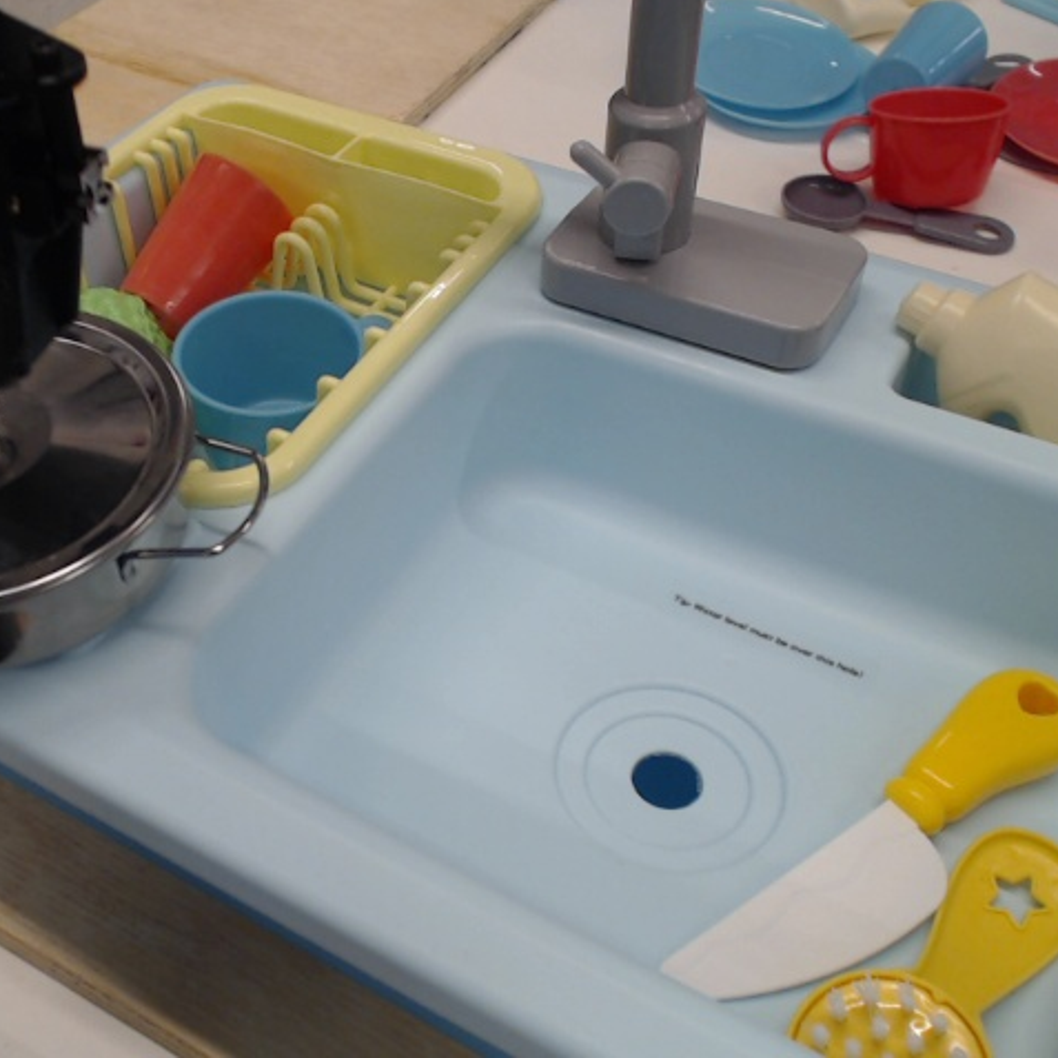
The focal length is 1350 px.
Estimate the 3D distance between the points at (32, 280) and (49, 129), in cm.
4.1
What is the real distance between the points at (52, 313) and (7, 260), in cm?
3.3
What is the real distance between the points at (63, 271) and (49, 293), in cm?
0.5
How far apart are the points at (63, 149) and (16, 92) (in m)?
0.013
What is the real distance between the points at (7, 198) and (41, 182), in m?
0.007
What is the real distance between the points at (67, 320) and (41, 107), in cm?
5.8
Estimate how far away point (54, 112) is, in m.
0.229
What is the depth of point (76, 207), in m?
0.238
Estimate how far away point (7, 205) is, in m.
0.235
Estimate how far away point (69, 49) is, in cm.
22.8
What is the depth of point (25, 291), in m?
0.249
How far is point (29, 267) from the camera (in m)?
0.263
